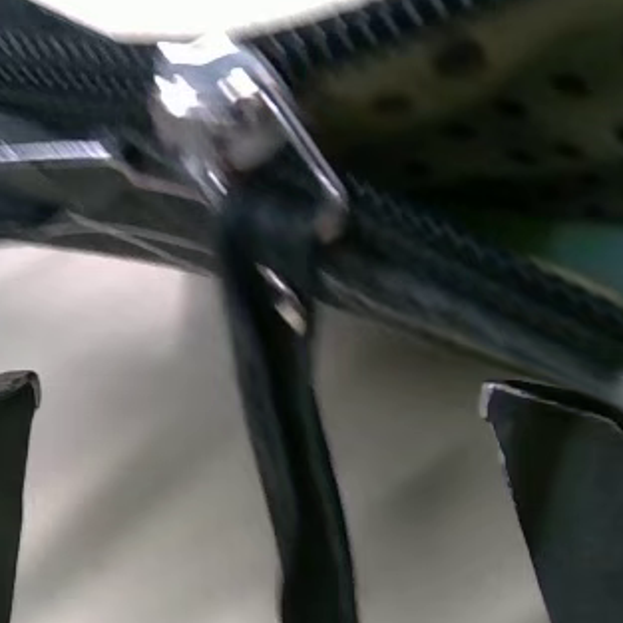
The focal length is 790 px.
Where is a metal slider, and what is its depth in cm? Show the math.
Location: (225, 118)
Opposite edges: (196, 182), (296, 103)
Span in pixels = √((296 − 196)² + (182 − 103)²) = 127 px
Real span ≈ 1.2 cm
Depth = focal length × real span ÷ span in pixels = 790 × 1.2 ÷ 127 = 7.5 cm
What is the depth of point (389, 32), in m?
0.069
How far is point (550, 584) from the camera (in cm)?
8.7
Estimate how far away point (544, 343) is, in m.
0.079
